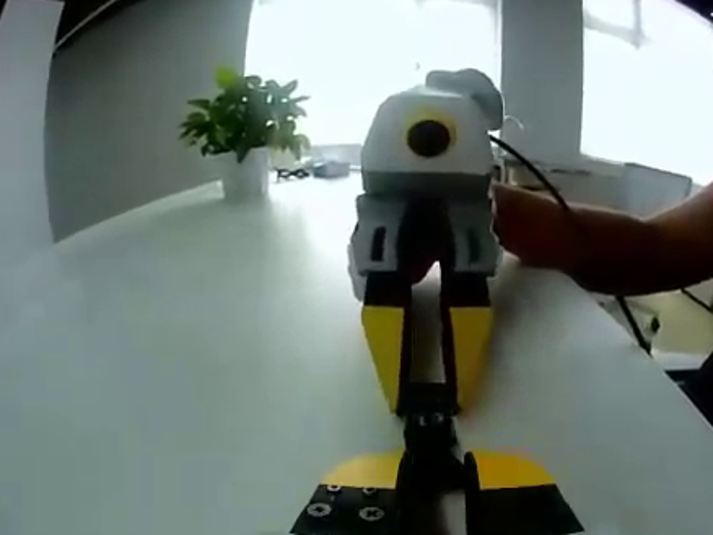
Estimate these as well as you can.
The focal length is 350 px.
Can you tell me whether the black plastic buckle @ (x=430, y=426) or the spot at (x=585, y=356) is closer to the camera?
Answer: the black plastic buckle @ (x=430, y=426)
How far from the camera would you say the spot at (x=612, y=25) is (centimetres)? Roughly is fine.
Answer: 154 centimetres
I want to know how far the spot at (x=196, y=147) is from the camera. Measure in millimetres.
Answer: 2212 millimetres
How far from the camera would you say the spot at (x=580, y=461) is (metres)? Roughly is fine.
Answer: 0.10 metres
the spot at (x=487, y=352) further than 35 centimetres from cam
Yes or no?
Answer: no
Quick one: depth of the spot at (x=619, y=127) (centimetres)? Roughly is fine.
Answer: 182 centimetres
